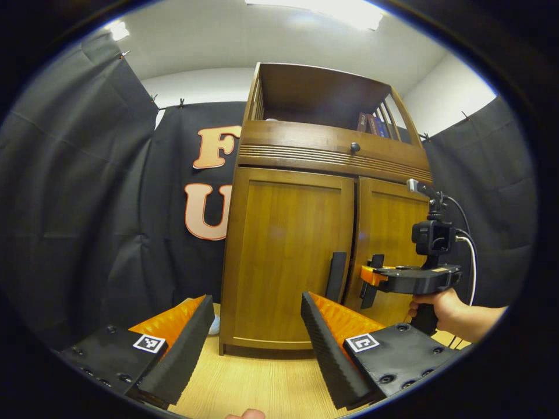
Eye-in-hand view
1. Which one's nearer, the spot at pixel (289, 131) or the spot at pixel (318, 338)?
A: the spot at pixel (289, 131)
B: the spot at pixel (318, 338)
B
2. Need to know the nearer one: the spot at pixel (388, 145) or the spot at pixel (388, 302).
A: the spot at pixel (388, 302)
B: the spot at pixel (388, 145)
A
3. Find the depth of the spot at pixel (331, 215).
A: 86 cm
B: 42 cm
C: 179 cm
B
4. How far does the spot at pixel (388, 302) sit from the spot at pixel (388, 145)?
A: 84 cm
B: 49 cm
B
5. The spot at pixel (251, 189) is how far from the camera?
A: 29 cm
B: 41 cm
B
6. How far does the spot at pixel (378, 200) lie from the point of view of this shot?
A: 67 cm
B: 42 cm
B
